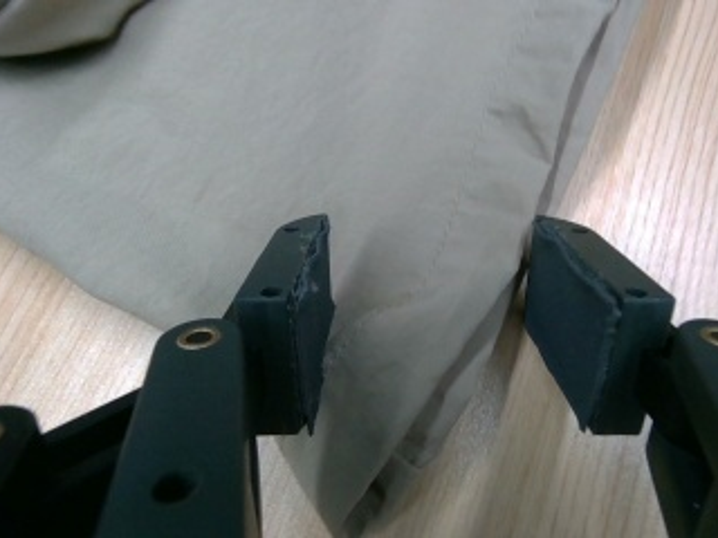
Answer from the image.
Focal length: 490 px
Operator: 70 mm — is the spot at (48,294) closer than that to the camera? Reply YES or NO.
Robot: NO
Operator: Now determine: the spot at (698,489) or the spot at (317,187), which is farther from the camera?
Robot: The spot at (317,187)
Operator: Is it the spot at (371,337) or the spot at (472,61) that's farther from the camera?
Robot: The spot at (472,61)
Operator: Are the camera and the spot at (398,189) less than 70 mm apart? Reply YES or NO.
Robot: NO
Operator: Camera-to-spot at (306,88) range in millimeters?
Robot: 133 mm
Operator: how far is the spot at (306,88) from the spot at (371,337) in real life
I need it in millimeters.
Robot: 73 mm
Operator: how far is the spot at (398,189) from the spot at (472,61) in real life
I need it in millimeters.
Robot: 43 mm
